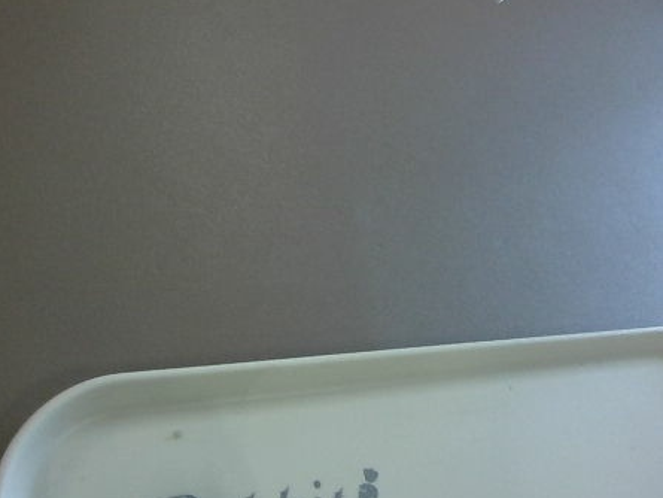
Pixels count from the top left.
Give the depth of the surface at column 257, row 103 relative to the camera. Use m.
0.284 metres
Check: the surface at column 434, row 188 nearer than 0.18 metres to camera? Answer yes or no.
no
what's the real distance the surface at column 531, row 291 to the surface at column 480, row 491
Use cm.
9.4 centimetres
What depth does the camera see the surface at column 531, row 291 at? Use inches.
11.9 inches
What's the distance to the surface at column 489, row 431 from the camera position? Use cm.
25.8 centimetres
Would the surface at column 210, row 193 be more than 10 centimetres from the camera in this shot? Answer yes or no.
yes
